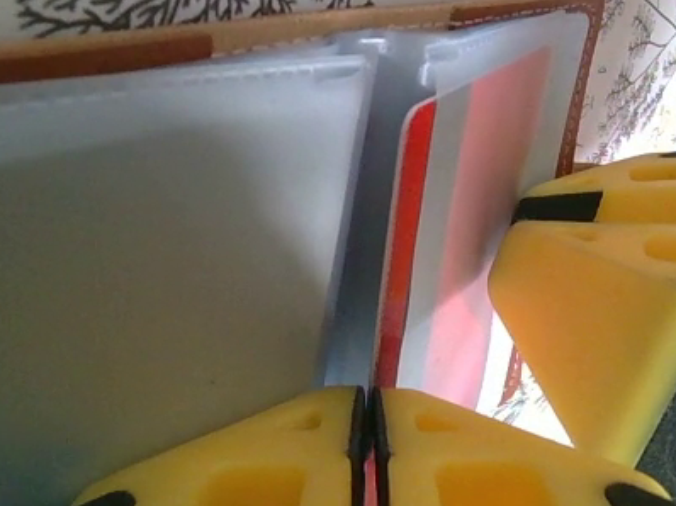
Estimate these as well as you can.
- the holder at (12, 63) L/R: left
